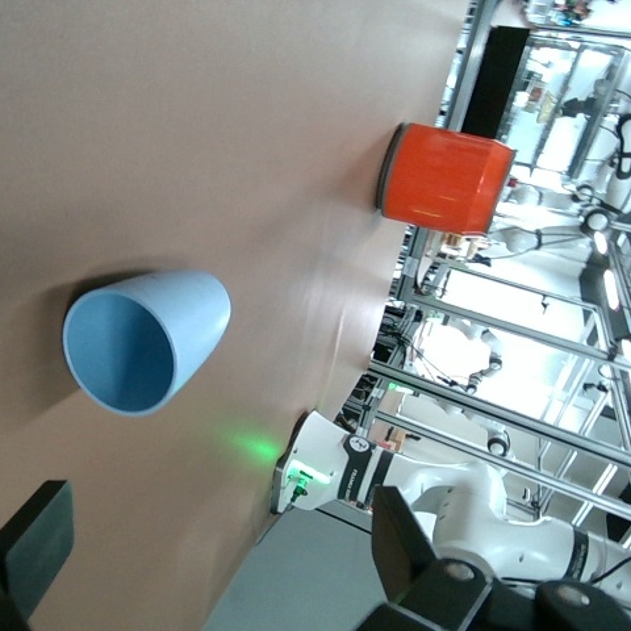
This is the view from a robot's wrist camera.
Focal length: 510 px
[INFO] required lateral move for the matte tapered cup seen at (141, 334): Left
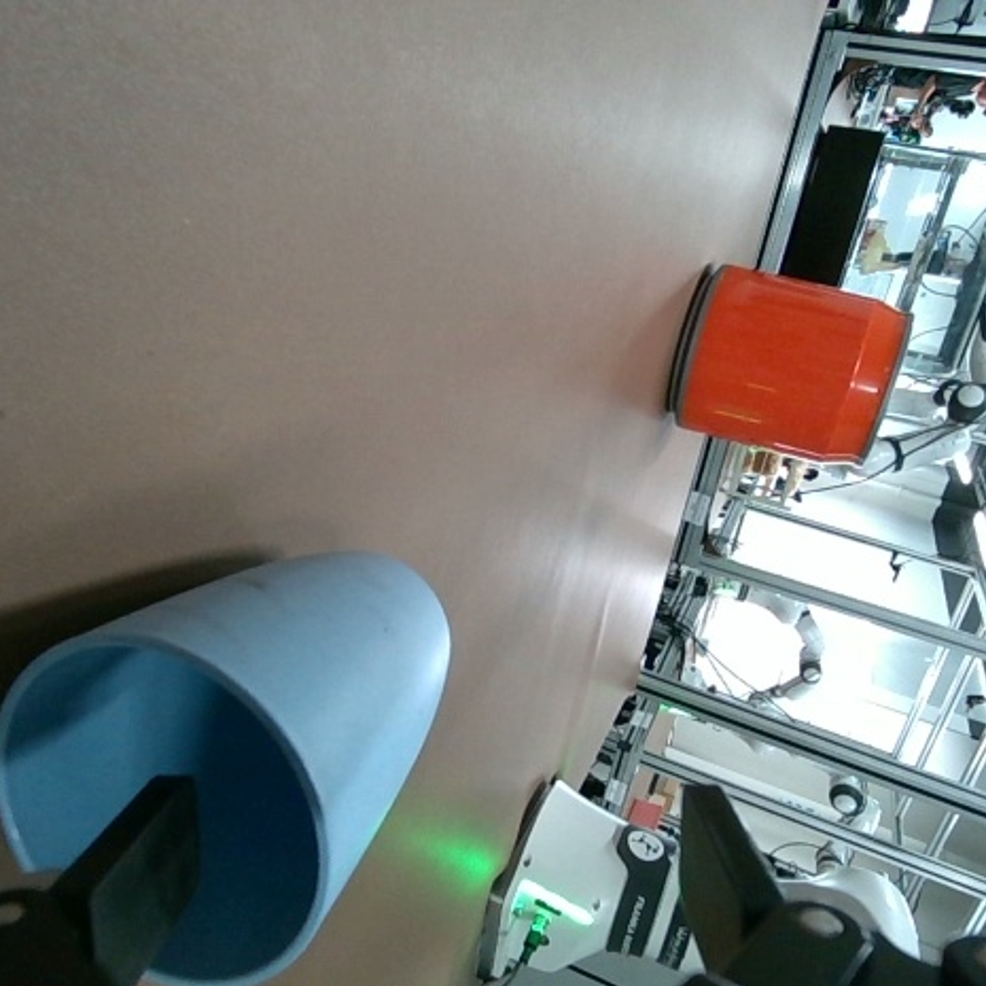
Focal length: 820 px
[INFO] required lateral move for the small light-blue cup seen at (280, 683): Left
